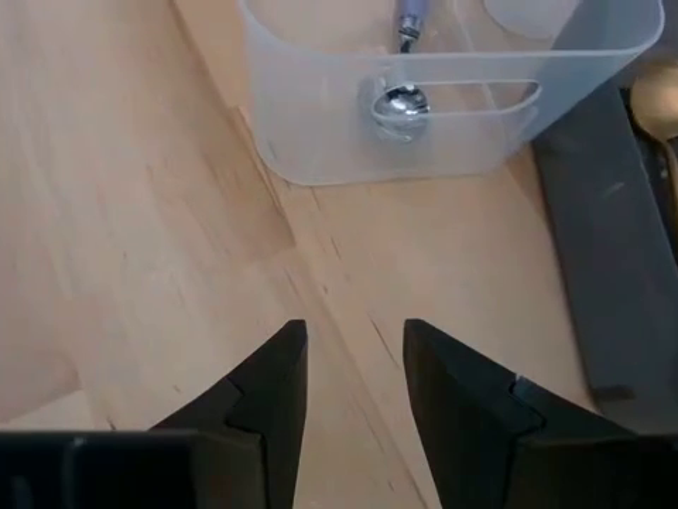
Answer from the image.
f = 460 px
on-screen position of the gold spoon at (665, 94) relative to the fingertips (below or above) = Above.
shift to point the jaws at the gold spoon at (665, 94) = Right by 16.1 centimetres; up by 5.2 centimetres.
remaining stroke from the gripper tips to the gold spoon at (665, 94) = 14.4 centimetres.
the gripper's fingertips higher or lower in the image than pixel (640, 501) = Higher.
